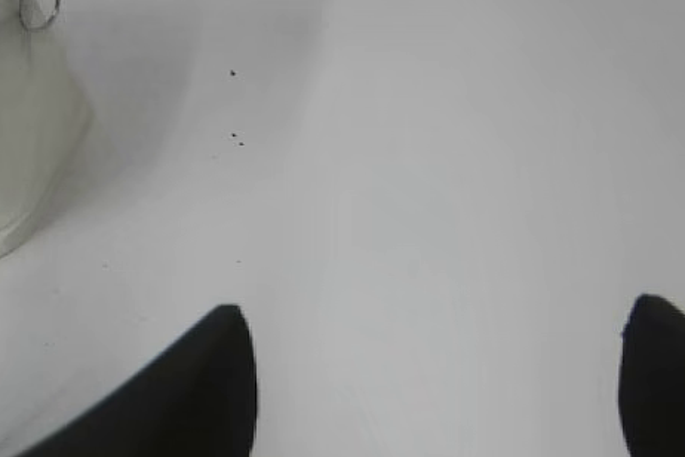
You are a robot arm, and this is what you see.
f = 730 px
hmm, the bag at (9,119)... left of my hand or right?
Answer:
left
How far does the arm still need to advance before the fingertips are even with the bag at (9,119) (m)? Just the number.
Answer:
0.243
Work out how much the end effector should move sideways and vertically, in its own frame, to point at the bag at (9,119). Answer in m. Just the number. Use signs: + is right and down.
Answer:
-0.202, 0.033
